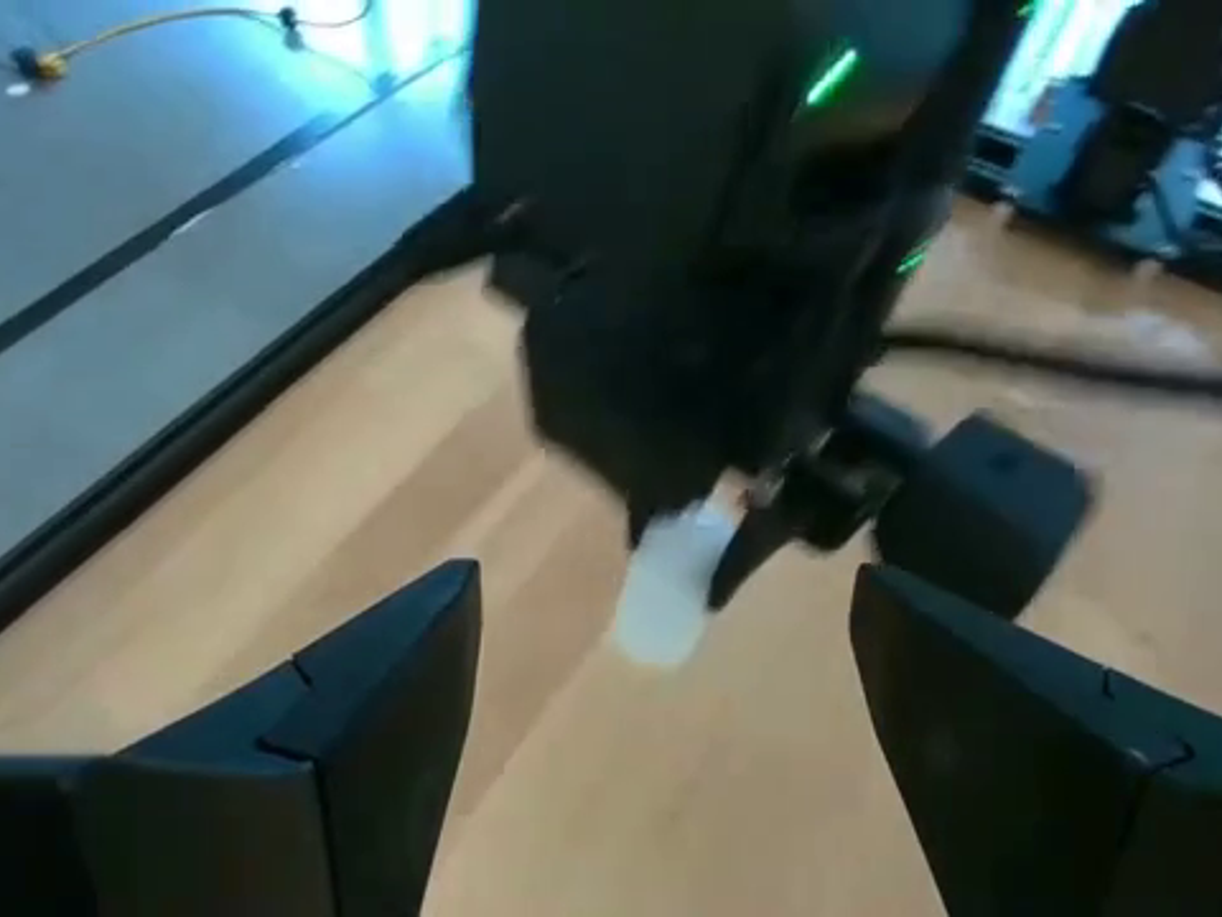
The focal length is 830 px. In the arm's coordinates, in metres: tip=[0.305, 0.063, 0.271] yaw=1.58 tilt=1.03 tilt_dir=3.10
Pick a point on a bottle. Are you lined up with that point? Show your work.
Bottle: pixel (663, 607)
Going straight down, the gripper lands: below the image
Offset right in the image ≈ 0.027 m
Offset up in the image ≈ 0.095 m
Image right, in the arm's axes = (cos(yaw), sin(yaw)) = (cos(1.58), sin(1.58)) = (-0.009, 1.000)
Image up, in the arm's axes = (-sin(yaw), cos(yaw)) = (-1.000, -0.009)
Move = offset right × image right + offset up × image up = 0.027 × (-0.009, 1.000) + 0.095 × (-1.000, -0.009) = (-0.095, 0.026) m
Goal = tip + move = (0.305, 0.063) + (-0.095, 0.026) = (0.210, 0.089) m
Length of the move = √((-0.095)² + 0.026²) = 0.098 m
Lined up (within 0.02 m)? 0.098 ≥ 0.02, so no
